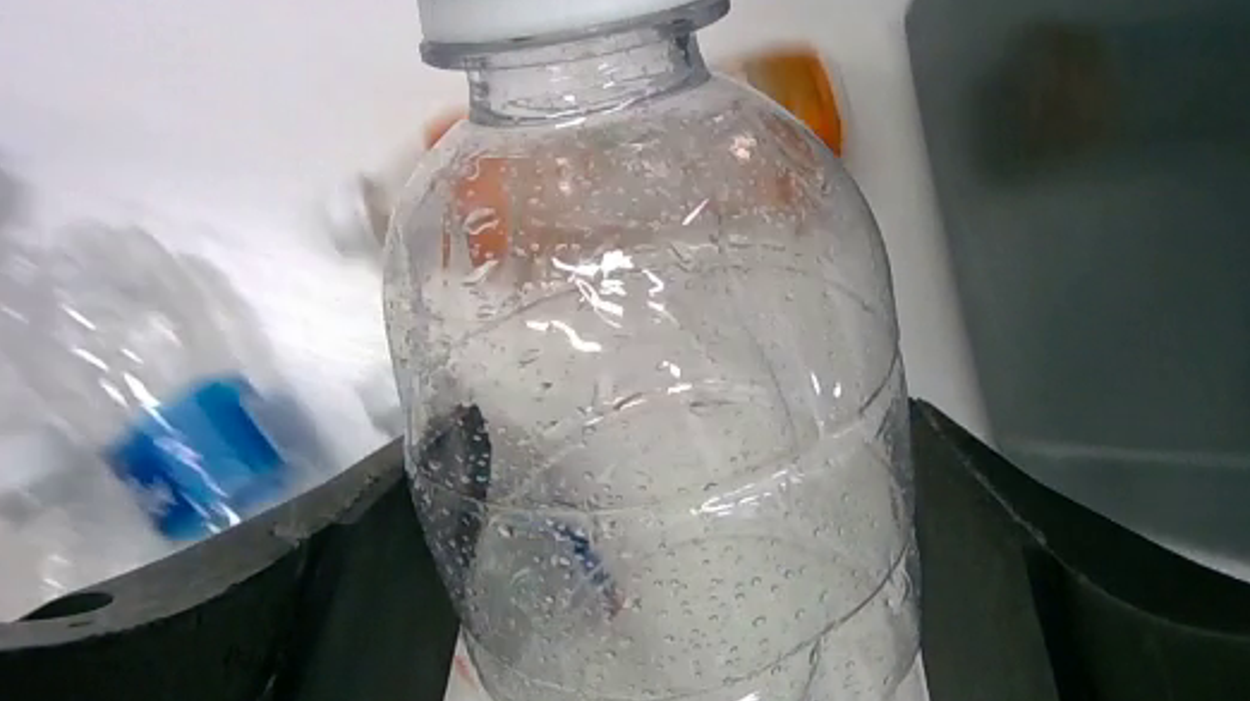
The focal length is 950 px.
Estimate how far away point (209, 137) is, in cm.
41.8
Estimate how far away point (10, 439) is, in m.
0.384
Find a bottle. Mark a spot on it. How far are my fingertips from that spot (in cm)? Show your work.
Where the fingertips would meet: at (689, 421), depth ≈ 14.9 cm
Bottle: at (125, 345), depth ≈ 39.6 cm
Forward = object depth - fingertip depth = 39.6 - 14.9 = 24.7 cm
Right of the fingertips ≈ -24.7 cm
Down from the fingertips ≈ 0.1 cm
Straight-line distance = sqrt(forward^2 + right^2 + down^2) = sqrt(24.7^2 + (-24.7)^2 + 0.1^2) = 34.9 cm
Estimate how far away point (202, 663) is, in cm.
6.7
